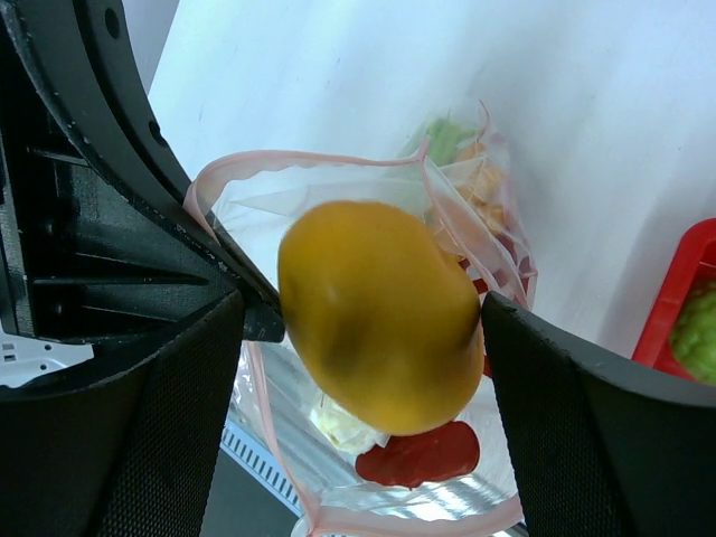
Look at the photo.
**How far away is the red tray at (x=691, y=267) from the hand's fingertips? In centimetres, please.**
Distance is 24.5 cm.

